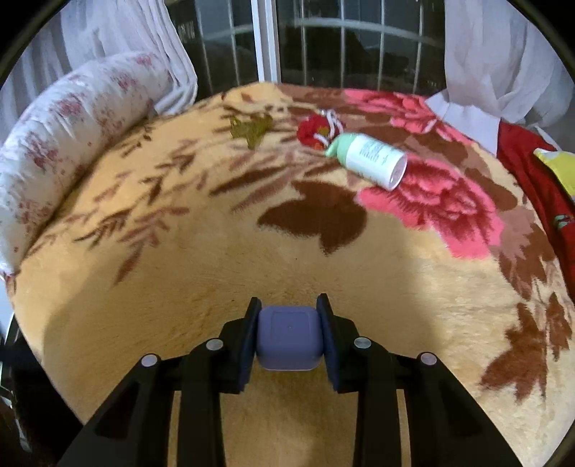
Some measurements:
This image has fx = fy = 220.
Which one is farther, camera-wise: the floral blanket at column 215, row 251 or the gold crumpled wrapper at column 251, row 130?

The gold crumpled wrapper.

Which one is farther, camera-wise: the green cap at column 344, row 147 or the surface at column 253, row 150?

The surface at column 253, row 150.

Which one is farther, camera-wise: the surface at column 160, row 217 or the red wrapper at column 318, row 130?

The red wrapper at column 318, row 130.

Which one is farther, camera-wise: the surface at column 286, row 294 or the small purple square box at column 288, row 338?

The surface at column 286, row 294.

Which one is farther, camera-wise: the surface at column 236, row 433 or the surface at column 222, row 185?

The surface at column 222, row 185.

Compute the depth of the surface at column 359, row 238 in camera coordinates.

19.2 cm.

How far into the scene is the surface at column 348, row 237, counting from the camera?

19.4 cm.

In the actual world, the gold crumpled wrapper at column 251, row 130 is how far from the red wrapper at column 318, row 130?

12.7 cm.

